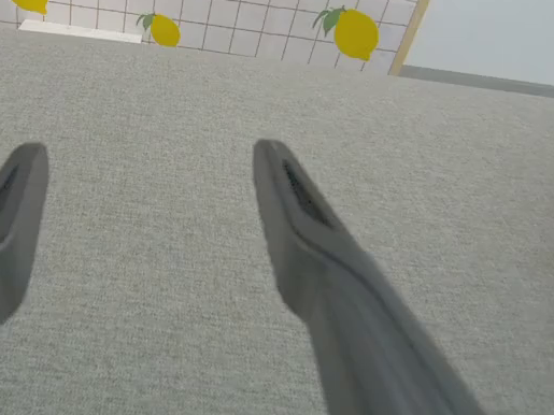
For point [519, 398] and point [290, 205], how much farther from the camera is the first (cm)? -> 14.7 centimeters
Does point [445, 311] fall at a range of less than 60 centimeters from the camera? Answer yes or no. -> yes
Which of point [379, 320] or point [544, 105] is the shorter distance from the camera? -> point [379, 320]
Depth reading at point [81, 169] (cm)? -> 25.8 centimeters
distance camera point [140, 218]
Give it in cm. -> 24.4 centimeters
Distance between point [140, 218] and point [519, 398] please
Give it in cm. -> 16.5 centimeters
